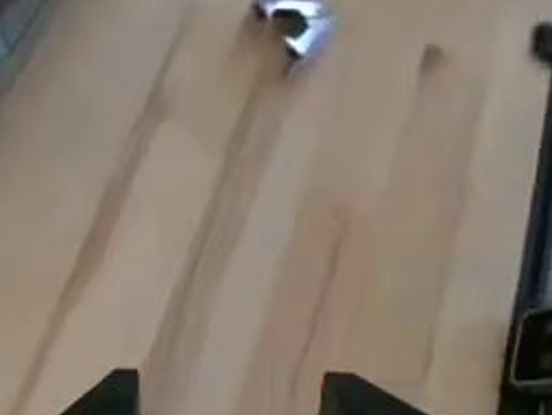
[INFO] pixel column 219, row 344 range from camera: 33 centimetres
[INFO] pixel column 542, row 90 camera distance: 49 centimetres
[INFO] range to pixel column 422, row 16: 47 centimetres
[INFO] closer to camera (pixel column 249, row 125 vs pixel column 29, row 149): pixel column 29, row 149
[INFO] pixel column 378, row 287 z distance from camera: 38 centimetres
